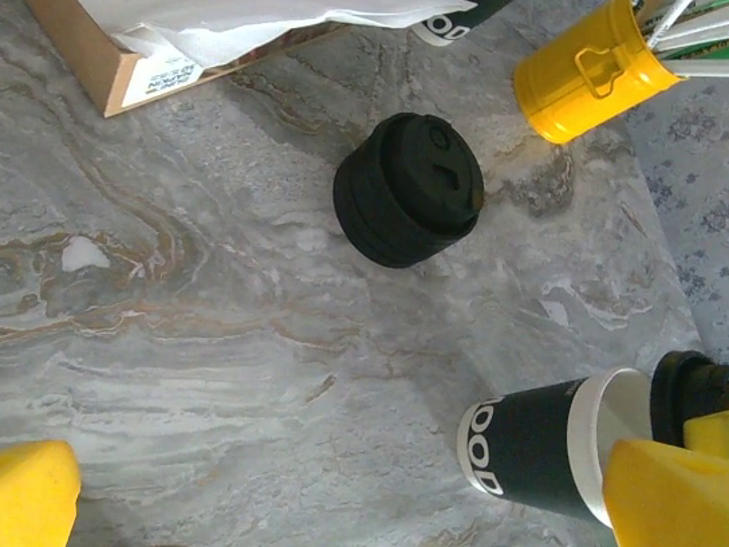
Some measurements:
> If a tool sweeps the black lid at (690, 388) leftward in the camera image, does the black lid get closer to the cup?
yes
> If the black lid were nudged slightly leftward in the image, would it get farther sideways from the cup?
no
